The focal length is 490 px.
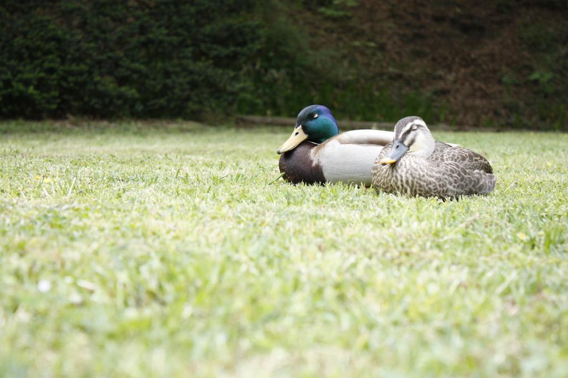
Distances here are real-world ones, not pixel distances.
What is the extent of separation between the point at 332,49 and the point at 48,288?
1380cm

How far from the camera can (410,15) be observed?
55.1ft

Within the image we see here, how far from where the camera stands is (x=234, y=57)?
1129 centimetres

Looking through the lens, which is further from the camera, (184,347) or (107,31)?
(107,31)

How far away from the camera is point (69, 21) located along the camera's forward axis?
31.4 ft

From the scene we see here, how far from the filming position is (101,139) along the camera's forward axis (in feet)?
26.7

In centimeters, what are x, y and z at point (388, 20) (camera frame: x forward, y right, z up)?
(1653, 352, 569)

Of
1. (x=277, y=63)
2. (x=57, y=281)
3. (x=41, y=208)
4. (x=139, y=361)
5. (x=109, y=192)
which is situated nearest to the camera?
(x=139, y=361)

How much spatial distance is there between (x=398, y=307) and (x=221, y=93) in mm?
9818

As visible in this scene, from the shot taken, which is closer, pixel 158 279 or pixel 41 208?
pixel 158 279

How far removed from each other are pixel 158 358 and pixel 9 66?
9146 millimetres

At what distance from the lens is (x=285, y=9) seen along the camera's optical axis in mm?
14062

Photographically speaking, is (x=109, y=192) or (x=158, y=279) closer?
(x=158, y=279)

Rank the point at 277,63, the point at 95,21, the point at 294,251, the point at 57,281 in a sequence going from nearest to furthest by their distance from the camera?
the point at 57,281 → the point at 294,251 → the point at 95,21 → the point at 277,63

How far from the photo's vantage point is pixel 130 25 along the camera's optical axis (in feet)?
32.7

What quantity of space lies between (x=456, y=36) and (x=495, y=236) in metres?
15.4

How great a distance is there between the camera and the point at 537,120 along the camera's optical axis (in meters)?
13.3

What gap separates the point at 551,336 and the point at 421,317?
1.29ft

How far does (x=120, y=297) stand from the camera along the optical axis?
5.43 feet

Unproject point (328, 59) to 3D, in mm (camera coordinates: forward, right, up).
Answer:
(14055, 1280, 3728)

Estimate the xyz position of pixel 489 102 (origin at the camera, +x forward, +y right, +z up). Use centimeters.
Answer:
(1404, 588, 247)

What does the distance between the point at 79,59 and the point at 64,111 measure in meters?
1.18

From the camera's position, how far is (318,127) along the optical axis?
416cm
